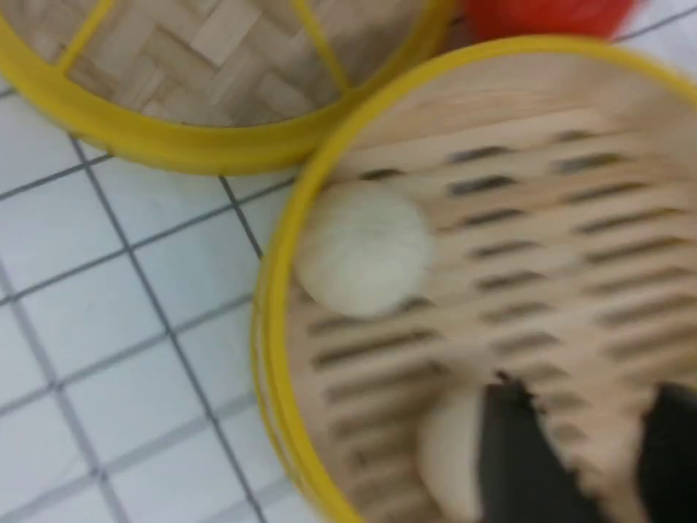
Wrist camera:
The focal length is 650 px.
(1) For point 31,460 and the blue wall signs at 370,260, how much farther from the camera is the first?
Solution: Not in this picture.
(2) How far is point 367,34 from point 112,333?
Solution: 17.1 centimeters.
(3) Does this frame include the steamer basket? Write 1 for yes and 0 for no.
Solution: 1
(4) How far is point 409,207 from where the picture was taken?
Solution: 25.5 centimeters.
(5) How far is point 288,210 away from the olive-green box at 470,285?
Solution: Not found.
